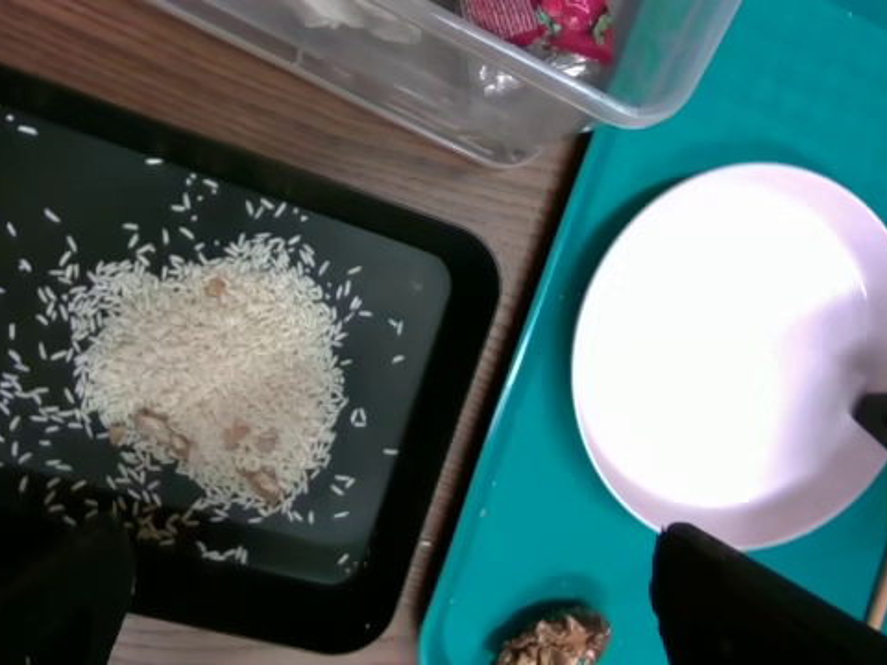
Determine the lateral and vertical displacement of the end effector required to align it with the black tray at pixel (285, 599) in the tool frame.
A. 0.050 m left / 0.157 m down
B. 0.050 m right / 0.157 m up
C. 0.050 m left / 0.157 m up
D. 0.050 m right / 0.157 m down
A. 0.050 m left / 0.157 m down
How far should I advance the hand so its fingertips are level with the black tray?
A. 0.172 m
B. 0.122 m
B. 0.122 m
